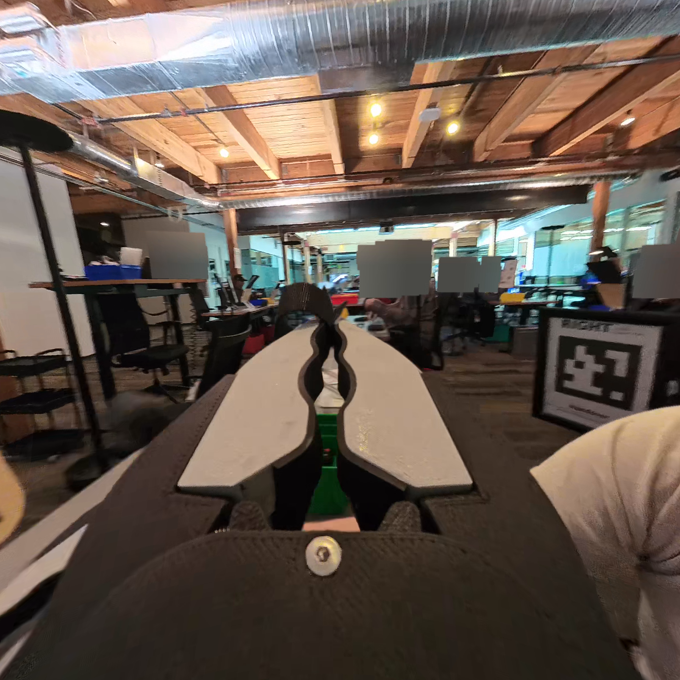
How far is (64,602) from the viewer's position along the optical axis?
45mm

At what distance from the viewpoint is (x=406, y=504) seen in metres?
0.060

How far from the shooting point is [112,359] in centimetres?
271.3

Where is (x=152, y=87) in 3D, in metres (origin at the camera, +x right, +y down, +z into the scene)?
(-1.414, -1.890, 2.284)

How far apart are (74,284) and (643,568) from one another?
9.385 feet

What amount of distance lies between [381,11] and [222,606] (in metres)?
2.722

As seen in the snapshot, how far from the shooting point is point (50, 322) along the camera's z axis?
14.562 feet

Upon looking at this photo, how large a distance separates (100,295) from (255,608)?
3210mm

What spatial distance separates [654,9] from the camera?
6.211 feet

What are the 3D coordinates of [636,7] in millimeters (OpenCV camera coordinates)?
(1751, -1965, 1883)

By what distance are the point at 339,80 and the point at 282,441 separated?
2.951 metres

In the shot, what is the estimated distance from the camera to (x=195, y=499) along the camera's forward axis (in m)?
0.060

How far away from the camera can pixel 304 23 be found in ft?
6.224

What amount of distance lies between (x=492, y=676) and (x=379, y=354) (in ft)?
0.250

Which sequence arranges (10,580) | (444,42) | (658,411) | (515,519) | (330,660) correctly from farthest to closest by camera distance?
(444,42), (10,580), (658,411), (515,519), (330,660)

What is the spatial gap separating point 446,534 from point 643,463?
0.350 meters

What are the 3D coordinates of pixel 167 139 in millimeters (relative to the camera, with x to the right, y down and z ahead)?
(-2538, -2922, 4453)

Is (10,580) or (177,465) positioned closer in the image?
(177,465)

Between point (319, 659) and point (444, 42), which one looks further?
point (444, 42)

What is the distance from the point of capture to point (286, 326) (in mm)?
128

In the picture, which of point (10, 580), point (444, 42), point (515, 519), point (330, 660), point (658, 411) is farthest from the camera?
point (444, 42)

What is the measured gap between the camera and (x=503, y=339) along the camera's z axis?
4.891 metres

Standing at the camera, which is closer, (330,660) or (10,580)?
(330,660)
